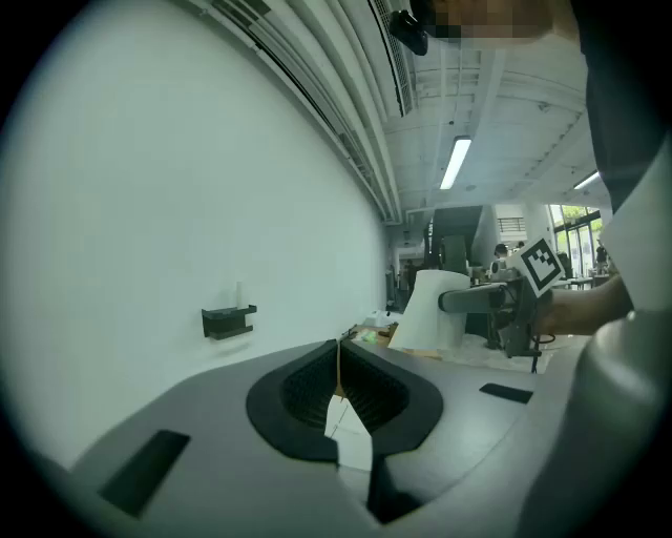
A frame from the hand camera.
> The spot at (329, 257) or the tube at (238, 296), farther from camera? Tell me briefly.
The spot at (329, 257) is deeper.
